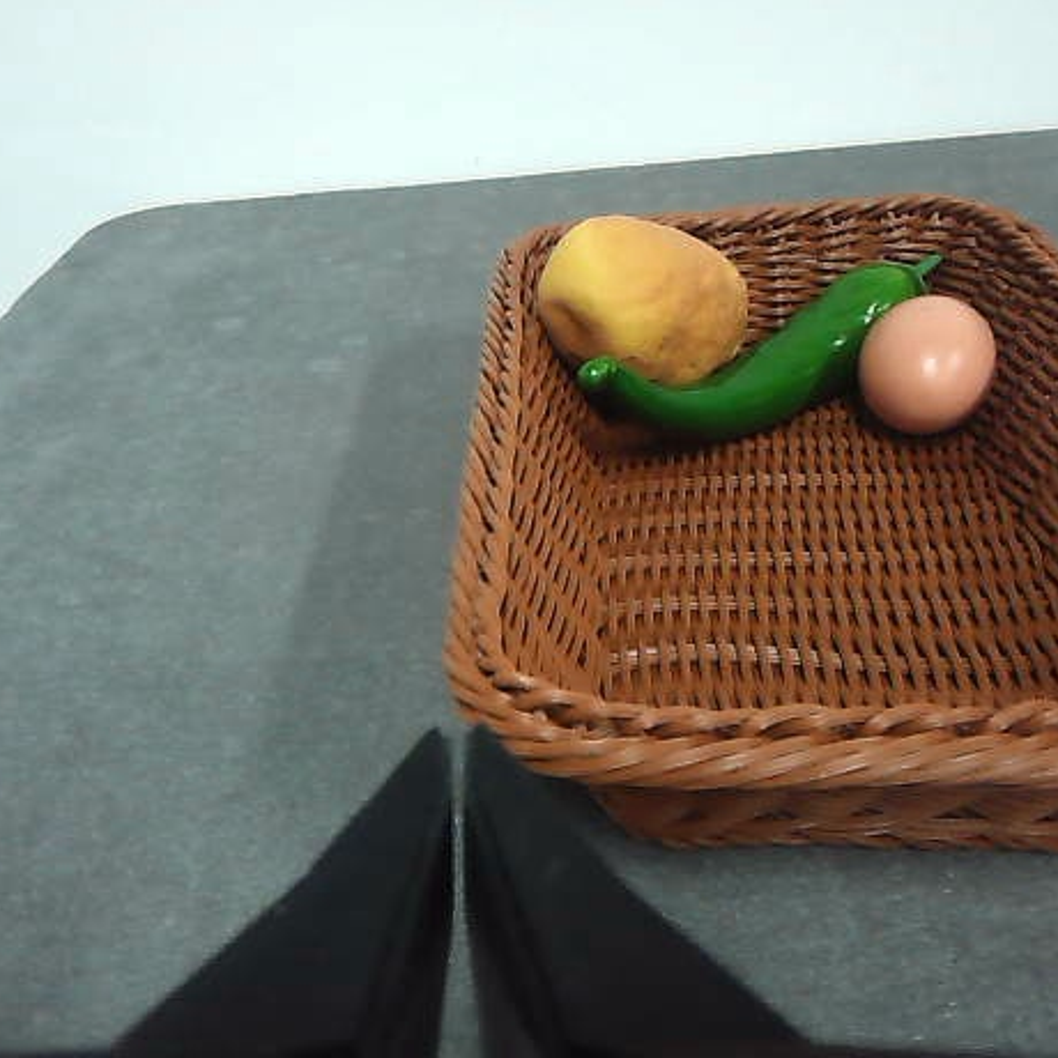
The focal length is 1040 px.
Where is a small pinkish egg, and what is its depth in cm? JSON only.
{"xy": [923, 364], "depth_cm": 34.5}
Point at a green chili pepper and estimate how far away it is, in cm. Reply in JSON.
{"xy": [767, 369], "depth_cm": 36.8}
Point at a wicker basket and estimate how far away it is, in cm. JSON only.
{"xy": [739, 748], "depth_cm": 19.4}
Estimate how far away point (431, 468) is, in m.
0.401
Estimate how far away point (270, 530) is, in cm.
37.6
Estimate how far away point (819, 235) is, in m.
0.415
